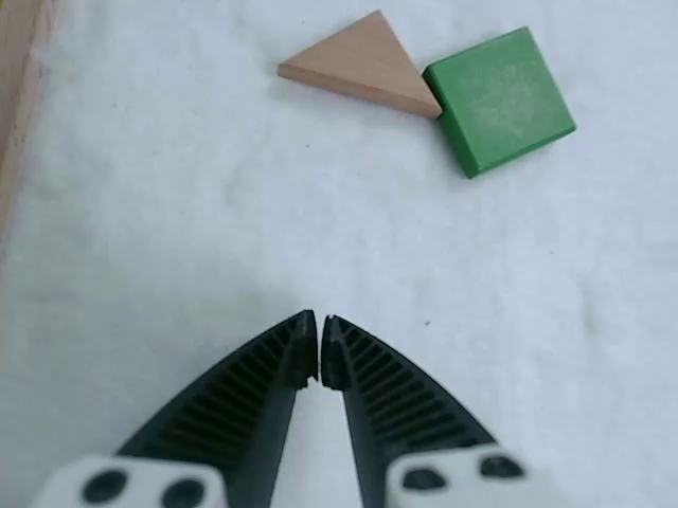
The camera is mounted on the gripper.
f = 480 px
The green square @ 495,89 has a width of 1.4 inches.
